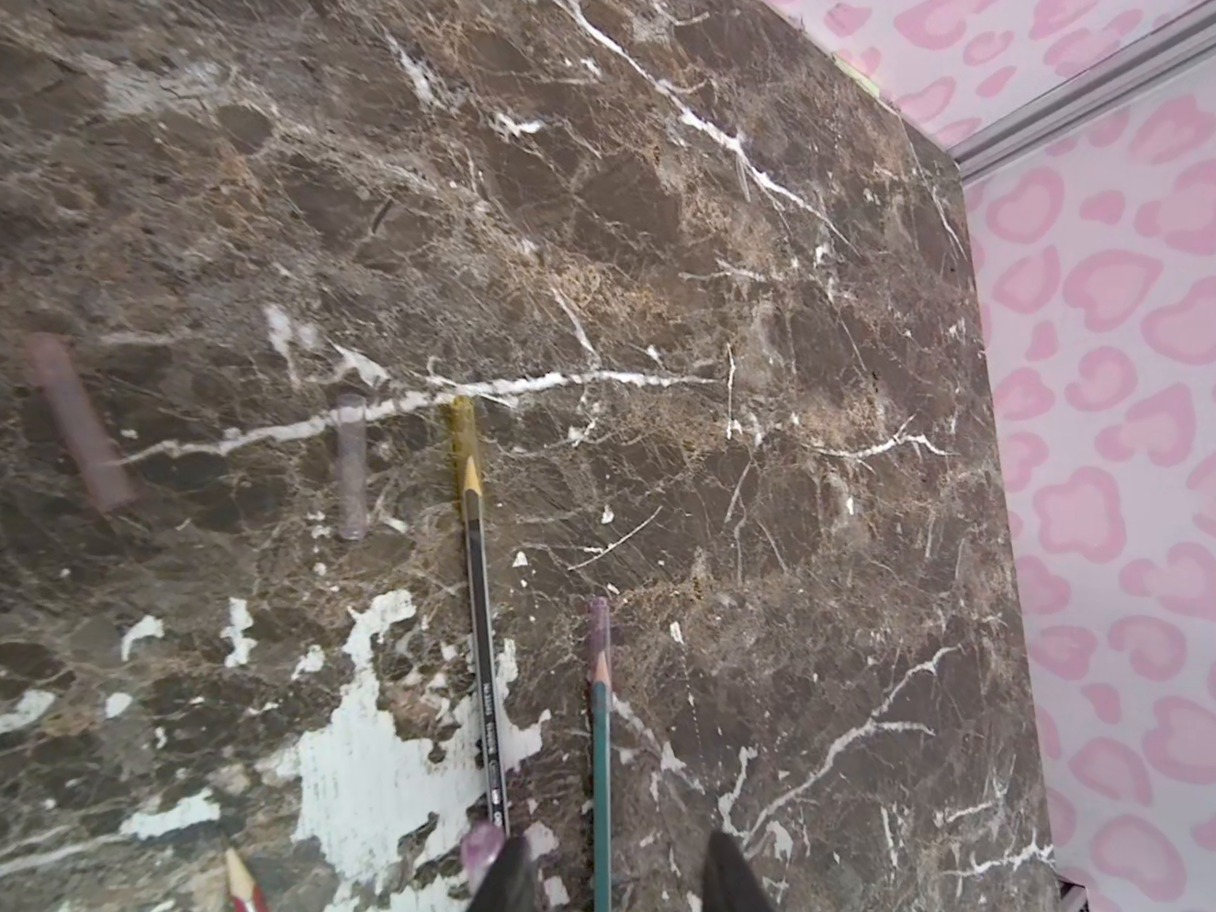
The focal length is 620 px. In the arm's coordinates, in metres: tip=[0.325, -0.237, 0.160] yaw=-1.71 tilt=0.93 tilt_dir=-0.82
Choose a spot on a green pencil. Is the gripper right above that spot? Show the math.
Green pencil: at (599, 805)
Going straight down, the gripper lands at: (330, 750)
Offset right in the image ≈ 0.110 m
Offset up in the image ≈ -0.030 m
Image right, in the arm's axes = (cos(yaw), sin(yaw)) = (cos(-1.71), sin(-1.71)) = (-0.139, -0.990)
Image up, in the arm's axes = (-sin(yaw), cos(yaw)) = (0.990, -0.139)
Move = offset right * image right + offset up * image up = 0.110 * (-0.139, -0.990) + (-0.030) * (0.990, -0.139) = (-0.045, -0.105) m
Target = tip + move = (0.325, -0.237) + (-0.045, -0.105) = (0.280, -0.342) m
Distance to move = sqrt((-0.045)^2 + (-0.105)^2) = 0.114 m
Lined up (within 0.02 m)? 0.114 >= 0.02, so no
